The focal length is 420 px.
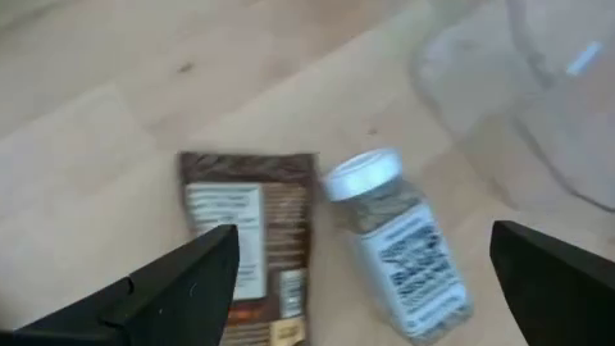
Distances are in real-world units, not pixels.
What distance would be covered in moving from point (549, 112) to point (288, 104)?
0.635 feet

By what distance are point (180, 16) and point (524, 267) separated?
209mm

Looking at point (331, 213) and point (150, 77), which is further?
point (331, 213)

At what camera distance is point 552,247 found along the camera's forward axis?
0.084 m

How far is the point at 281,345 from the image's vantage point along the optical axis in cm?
21.6

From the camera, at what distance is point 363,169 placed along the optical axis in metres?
0.215

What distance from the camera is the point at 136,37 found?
0.724 ft

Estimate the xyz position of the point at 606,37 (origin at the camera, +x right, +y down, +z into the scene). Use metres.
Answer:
(0.232, -0.105, 0.307)

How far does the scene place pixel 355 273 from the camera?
25.5 cm

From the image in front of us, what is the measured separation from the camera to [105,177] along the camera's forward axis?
0.218 meters

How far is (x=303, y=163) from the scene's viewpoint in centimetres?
24.0

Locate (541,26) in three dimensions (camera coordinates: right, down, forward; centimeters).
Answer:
(17.0, -10.7, 29.1)

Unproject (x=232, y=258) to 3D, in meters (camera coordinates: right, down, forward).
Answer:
(-0.018, 0.021, 0.102)

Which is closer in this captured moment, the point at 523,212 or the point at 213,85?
the point at 213,85

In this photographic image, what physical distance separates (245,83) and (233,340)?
0.136m

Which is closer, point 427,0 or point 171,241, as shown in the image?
point 171,241

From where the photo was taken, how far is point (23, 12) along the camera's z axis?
207 millimetres

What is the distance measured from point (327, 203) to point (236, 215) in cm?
5.6

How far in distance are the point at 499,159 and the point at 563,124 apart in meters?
0.063

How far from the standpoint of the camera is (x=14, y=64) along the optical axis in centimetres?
20.6

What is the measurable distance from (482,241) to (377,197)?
11.1 cm
